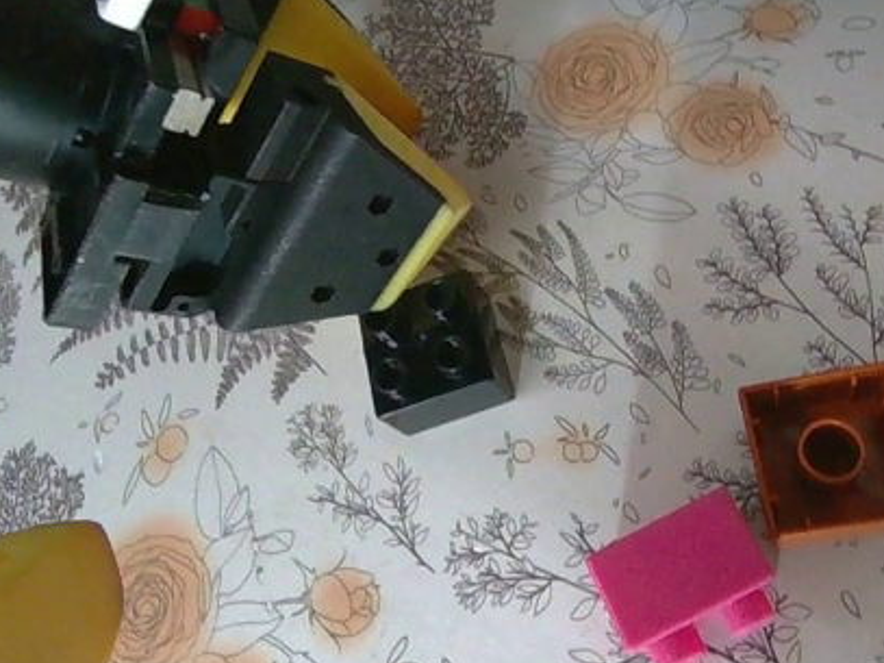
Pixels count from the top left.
Operator: Suppose the pink lego @ (x=687, y=581) gets flicked horizontally so it leaves the picture as soon as possible. Does it go left or right?
Robot: Right
Operator: Which direction, right or left as seen in the image, should the pink lego @ (x=687, y=581) be nudged to get it farther from the black lego @ (x=437, y=346)?
Robot: Right
Operator: Suppose you stand behind the camera facing the same way. Which shoulder, right or left, is the upturned brown-orange lego @ (x=839, y=451) closer to?
Robot: Right
Operator: A caption banner slides in from one edge of the photo. From which edge, top or bottom, must it come to cover the upturned brown-orange lego @ (x=839, y=451) before the pink lego @ (x=687, y=581)?
Robot: Top
Operator: Which border of the image, right or left, is farther from the upturned brown-orange lego @ (x=839, y=451)?
Robot: Left
